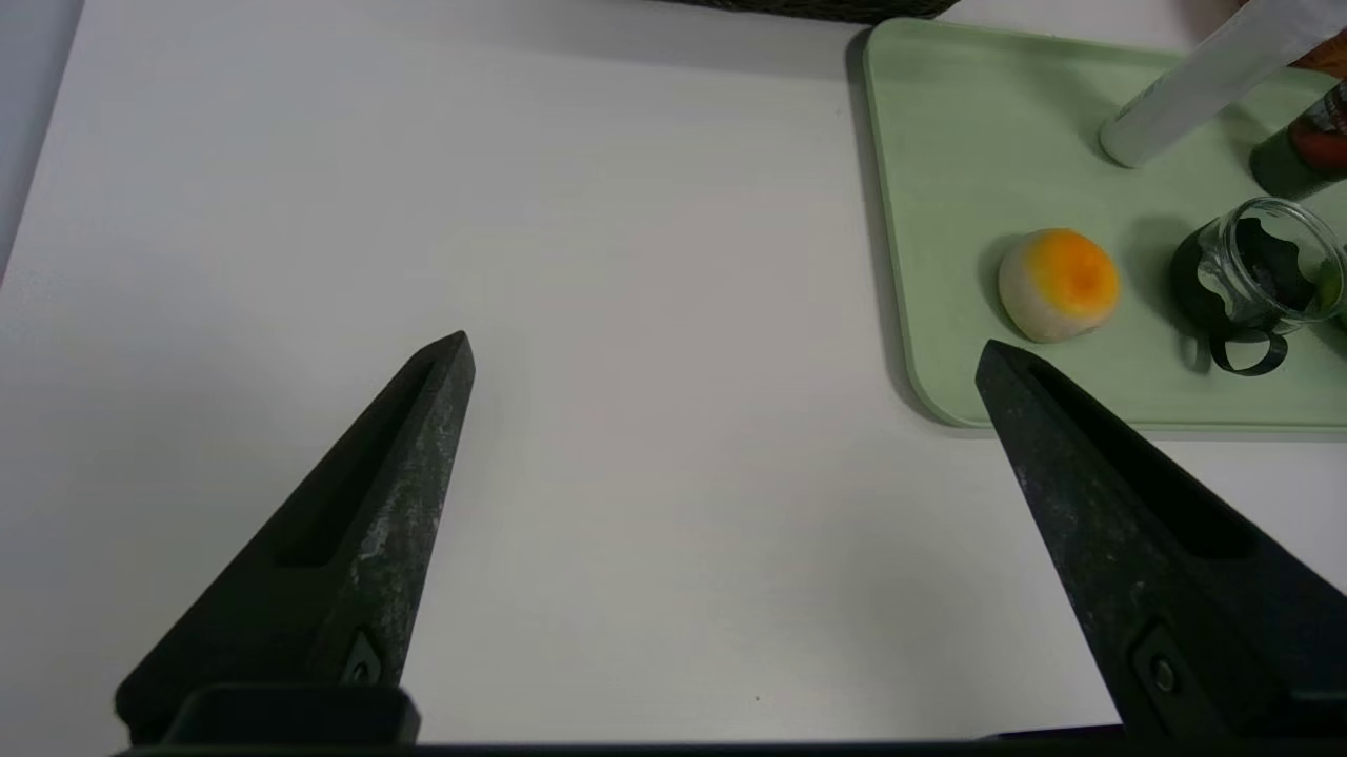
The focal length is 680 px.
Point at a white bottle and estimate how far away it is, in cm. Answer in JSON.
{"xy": [1213, 64], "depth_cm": 36.1}
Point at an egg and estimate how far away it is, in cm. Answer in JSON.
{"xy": [1059, 287], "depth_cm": 35.5}
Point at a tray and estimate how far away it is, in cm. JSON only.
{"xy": [993, 101], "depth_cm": 43.1}
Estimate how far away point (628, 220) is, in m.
0.359
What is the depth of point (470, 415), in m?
0.313
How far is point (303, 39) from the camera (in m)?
0.358
